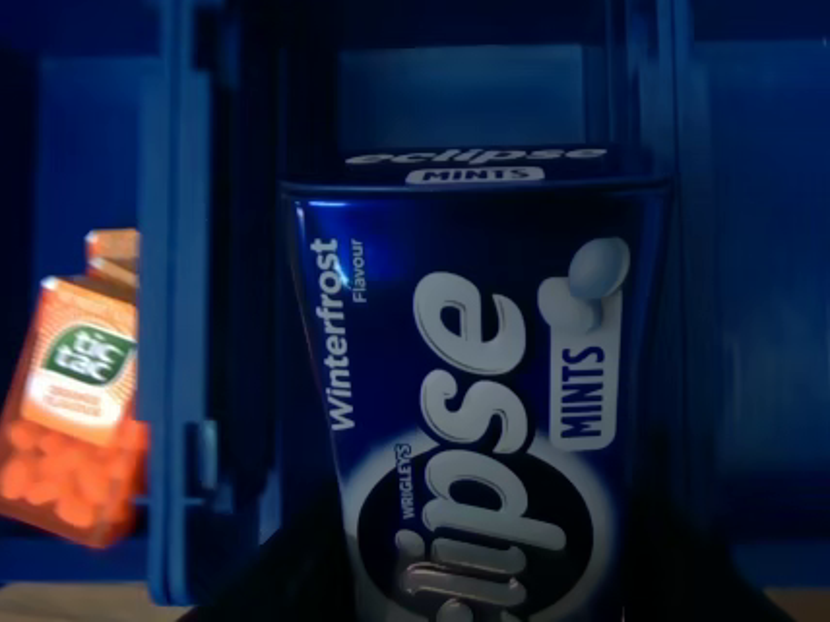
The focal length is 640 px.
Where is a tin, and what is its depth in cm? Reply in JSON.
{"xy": [478, 390], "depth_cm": 6.6}
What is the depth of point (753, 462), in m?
0.197
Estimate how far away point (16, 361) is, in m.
0.193
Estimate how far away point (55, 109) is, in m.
0.205
